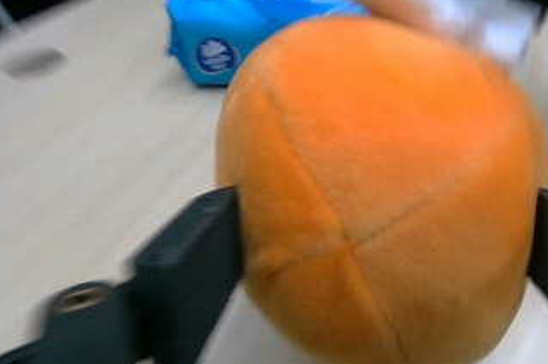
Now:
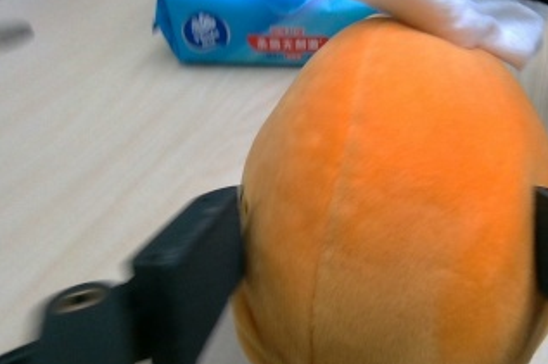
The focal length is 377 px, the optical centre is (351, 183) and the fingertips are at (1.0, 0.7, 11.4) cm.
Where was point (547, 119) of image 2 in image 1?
out of view
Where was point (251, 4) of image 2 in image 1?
[257, 28]
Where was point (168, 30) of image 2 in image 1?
[182, 54]
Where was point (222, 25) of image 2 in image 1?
[231, 49]
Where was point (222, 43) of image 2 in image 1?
[231, 66]
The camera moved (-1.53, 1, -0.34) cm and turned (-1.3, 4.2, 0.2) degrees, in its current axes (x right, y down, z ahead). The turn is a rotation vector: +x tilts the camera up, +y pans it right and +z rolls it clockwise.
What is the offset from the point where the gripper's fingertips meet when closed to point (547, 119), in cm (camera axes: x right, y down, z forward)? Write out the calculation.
Same point in image 1: out of view, so can't triangulate
Depth by eye ≈ 27.3 cm
Right of the camera = (x − centre x) × depth / focal length = (547 − 351) × 27.3 / 377 = 14.2 cm
Down from the camera = (y − centre y) × depth / focal length = (119 − 183) × 27.3 / 377 = -4.6 cm
From the fingertips = (right, down, depth) − fingertips = (14.2, -4.6, 27.3) − (1.0, 0.7, 11.4) = (13.2, -5.3, 15.9) cm
Between the fingers? no
